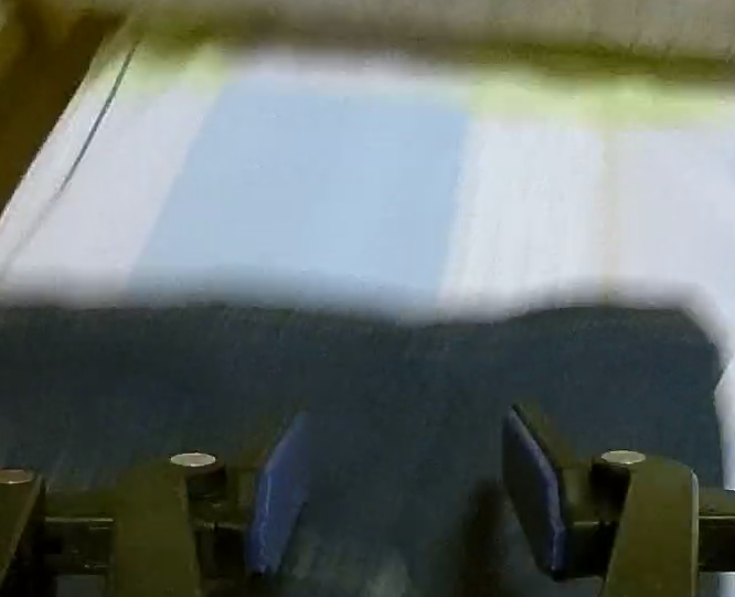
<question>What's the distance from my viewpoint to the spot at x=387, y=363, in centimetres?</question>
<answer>19.6 cm</answer>
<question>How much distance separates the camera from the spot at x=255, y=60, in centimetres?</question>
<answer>44.3 cm</answer>
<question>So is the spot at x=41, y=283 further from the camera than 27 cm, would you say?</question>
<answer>yes</answer>
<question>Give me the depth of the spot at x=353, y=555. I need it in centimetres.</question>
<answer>17.0 cm</answer>
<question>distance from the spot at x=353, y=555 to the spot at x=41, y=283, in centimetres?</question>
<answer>27.1 cm</answer>
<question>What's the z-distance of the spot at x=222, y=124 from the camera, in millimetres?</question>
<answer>421 mm</answer>
